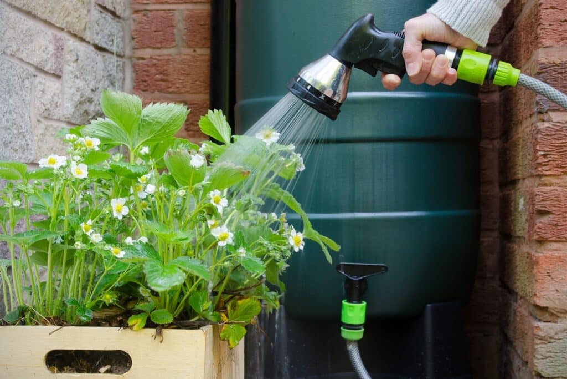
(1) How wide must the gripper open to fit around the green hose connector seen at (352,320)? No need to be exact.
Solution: 3 cm
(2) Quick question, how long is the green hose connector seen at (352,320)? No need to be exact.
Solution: 5 cm
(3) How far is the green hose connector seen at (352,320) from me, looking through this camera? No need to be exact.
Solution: 128 cm
